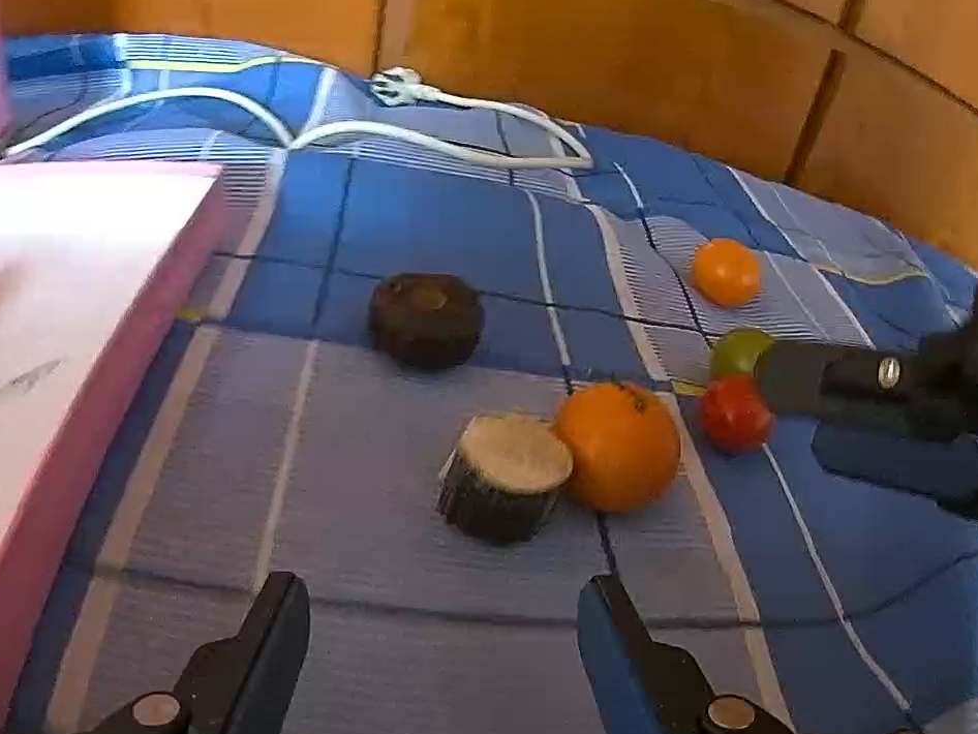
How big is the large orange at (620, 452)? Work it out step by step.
Physical size ≈ 3.7 cm
Endpoints: (606, 384), (633, 509)
Apparent size = √((633 − 606)² + (509 − 384)²) = 128 px
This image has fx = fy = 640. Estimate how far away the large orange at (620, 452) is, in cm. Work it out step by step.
Distance = focal length × physical size ÷ apparent size = 640 × 3.7 ÷ 128 = 18.5 cm
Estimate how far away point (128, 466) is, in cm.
16.0
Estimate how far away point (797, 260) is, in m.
0.367
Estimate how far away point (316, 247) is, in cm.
26.2
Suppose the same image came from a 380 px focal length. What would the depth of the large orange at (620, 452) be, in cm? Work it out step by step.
Distance = focal length × physical size ÷ apparent size = 380 × 3.7 ÷ 128 = 11.0 cm
